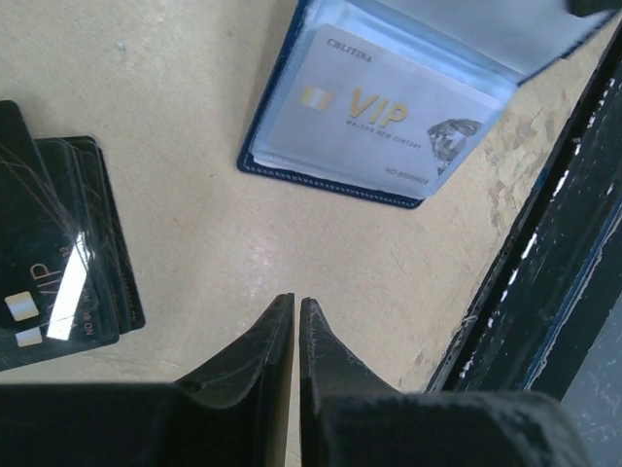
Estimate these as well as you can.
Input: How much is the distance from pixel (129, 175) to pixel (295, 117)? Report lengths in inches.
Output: ~2.9 in
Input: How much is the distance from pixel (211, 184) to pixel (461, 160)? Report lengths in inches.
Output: ~4.6 in
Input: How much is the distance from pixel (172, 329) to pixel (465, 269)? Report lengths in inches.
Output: ~6.9 in
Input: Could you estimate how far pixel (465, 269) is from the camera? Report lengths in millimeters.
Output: 261 mm.
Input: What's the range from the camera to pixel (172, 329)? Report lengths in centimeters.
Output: Pixel (172, 329) sits about 20.2 cm away.
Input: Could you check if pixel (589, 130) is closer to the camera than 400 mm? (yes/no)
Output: Yes.
